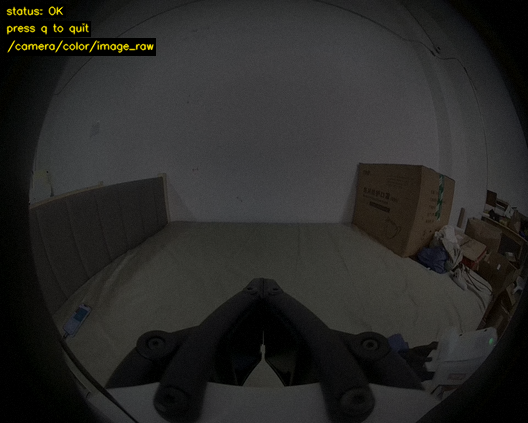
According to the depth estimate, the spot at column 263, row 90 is ninety-two centimetres from the camera.
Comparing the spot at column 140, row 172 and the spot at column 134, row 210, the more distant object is the spot at column 140, row 172.
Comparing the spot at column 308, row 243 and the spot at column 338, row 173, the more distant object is the spot at column 338, row 173.
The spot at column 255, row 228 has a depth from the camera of one hundred one centimetres.
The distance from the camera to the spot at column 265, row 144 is one hundred three centimetres.
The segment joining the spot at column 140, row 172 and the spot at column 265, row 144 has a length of one hundred eight centimetres.
